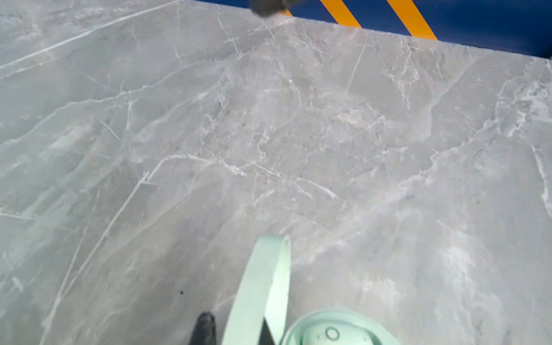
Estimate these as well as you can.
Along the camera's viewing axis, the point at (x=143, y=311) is 0.19 meters out.
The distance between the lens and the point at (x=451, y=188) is 0.24 meters.
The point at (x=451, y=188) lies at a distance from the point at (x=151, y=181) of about 0.20 meters.
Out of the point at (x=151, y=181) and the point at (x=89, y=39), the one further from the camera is the point at (x=89, y=39).
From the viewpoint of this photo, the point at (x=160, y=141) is 0.25 meters away.
